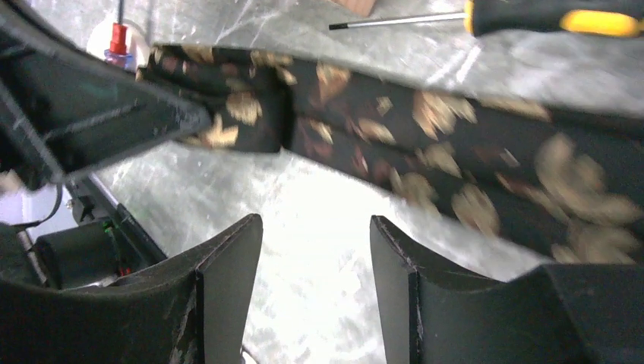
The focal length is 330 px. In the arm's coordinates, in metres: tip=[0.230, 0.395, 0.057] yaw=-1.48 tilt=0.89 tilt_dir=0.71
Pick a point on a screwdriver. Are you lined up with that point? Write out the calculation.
Screwdriver: pixel (609, 18)
Spot straight below the gripper: (367, 200)
Error right in the picture: about 0.095 m
Error up in the picture: about 0.078 m
Picture right, in the arm's axes = (cos(yaw), sin(yaw)) = (cos(-1.48), sin(-1.48)) = (0.091, -0.996)
Picture up, in the arm's axes = (-sin(yaw), cos(yaw)) = (0.996, 0.091)
Move = error right * picture right + error up * picture up = 0.095 * (0.091, -0.996) + 0.078 * (0.996, 0.091) = (0.086, -0.088) m
New position = tip + move = (0.230, 0.395) + (0.086, -0.088) = (0.316, 0.307) m
Distance to move = sqrt(0.086^2 + (-0.088)^2) = 0.123 m
Lined up (within 0.02 m)? 0.123 >= 0.02, so no
